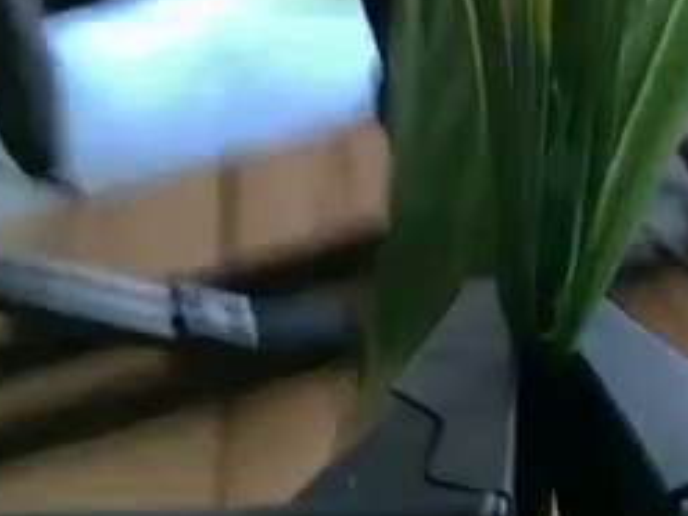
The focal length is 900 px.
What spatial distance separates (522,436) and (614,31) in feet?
0.135

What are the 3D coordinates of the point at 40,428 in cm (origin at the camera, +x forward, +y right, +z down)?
(47.6, -14.6, 8.2)

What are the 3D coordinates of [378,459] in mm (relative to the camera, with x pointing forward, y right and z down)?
(66, 3, 14)

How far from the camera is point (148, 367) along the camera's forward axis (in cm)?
47.4

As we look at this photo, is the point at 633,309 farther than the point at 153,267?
No

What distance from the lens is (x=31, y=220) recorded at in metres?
0.605

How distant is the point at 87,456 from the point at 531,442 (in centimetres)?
42.1

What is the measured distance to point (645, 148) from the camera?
0.292 feet

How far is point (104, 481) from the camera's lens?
0.455 m

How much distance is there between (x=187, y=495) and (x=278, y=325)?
8.5 centimetres

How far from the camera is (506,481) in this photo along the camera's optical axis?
63 mm

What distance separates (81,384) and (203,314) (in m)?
0.099

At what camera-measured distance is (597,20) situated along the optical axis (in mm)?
87

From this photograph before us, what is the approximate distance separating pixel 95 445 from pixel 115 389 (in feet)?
0.089

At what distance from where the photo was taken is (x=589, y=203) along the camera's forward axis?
0.295ft

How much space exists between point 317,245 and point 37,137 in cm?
38.3

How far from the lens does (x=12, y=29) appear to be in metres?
0.107

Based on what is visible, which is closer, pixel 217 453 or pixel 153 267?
pixel 217 453

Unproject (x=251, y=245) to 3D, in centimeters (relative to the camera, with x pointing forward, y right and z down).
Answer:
(52.3, -5.0, -0.8)

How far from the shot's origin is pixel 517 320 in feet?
0.298
